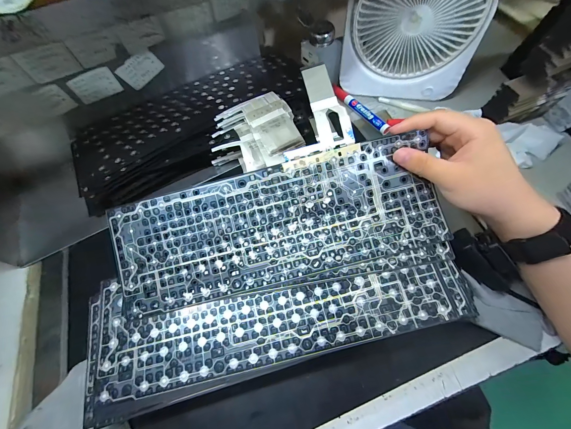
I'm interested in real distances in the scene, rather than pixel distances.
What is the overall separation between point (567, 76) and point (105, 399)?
691mm

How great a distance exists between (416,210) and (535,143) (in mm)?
262

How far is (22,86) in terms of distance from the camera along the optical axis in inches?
13.02

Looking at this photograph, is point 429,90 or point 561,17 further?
point 429,90

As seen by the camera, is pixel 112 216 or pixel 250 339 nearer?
pixel 250 339

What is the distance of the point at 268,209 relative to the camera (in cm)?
26.8

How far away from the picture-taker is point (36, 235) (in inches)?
14.82

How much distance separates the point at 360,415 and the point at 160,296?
0.775 ft

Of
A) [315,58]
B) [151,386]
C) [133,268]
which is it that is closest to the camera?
[151,386]

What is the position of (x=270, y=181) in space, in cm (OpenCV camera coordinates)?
(-1.5, -3.5, 26.6)

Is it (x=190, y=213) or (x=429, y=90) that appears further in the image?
(x=429, y=90)

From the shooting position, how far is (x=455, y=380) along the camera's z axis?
25.9 centimetres

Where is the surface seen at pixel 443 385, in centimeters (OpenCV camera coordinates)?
(16.1, 17.5, 25.7)

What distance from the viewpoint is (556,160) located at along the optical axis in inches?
14.37

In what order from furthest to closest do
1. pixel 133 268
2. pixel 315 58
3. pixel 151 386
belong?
pixel 315 58, pixel 133 268, pixel 151 386

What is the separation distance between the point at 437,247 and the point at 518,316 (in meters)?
0.130

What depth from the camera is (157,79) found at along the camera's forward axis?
0.417m

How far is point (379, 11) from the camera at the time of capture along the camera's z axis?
34.8cm

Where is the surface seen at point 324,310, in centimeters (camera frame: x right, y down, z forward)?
(3.8, 9.5, 24.8)

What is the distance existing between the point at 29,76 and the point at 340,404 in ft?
1.771

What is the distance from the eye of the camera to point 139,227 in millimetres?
270

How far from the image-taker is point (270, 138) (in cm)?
34.4

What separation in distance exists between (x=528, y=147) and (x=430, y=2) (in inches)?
9.73
